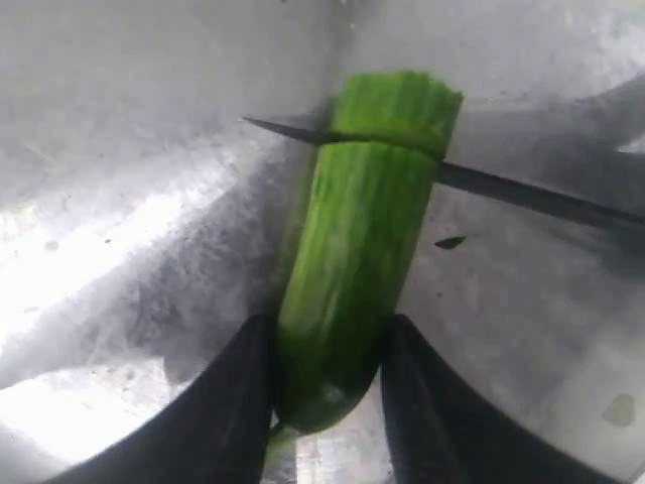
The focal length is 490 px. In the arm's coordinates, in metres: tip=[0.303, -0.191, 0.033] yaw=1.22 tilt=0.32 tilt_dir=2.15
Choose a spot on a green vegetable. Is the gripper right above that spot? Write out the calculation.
Green vegetable: at (353, 273)
Going straight down, the gripper lands at: (327, 352)
Offset right in the picture ≈ 0.001 m
Offset up in the picture ≈ 0.024 m
Picture right, in the arm's axes = (cos(yaw), sin(yaw)) = (cos(1.22), sin(1.22)) = (0.344, 0.939)
Picture up, in the arm's axes = (-sin(yaw), cos(yaw)) = (-0.939, 0.344)
Move = offset right * picture right + offset up * picture up = 0.001 * (0.344, 0.939) + 0.024 * (-0.939, 0.344) = (-0.022, 0.009) m
Goal = tip + move = (0.303, -0.191) + (-0.022, 0.009) = (0.281, -0.182) m
Length of the move = sqrt((-0.022)^2 + 0.009^2) = 0.024 m
Lined up (within 0.02 m)? 0.024 >= 0.02, so no
